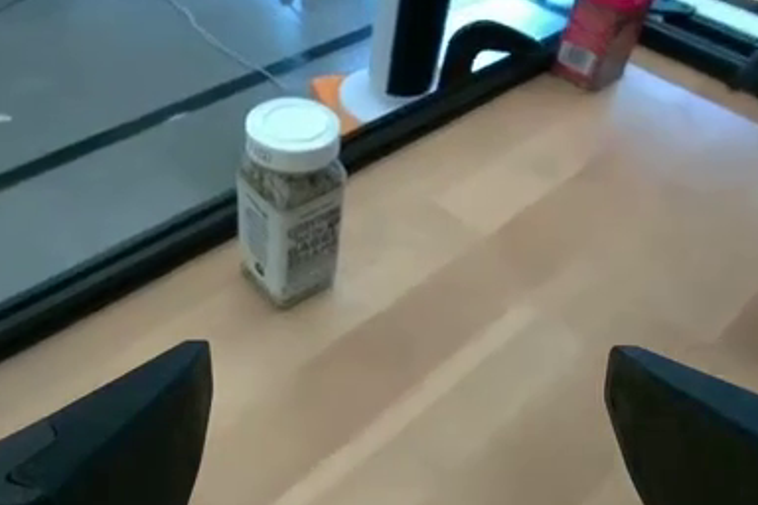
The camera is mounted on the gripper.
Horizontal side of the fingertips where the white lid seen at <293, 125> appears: left
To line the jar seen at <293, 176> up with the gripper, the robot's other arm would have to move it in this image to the right.
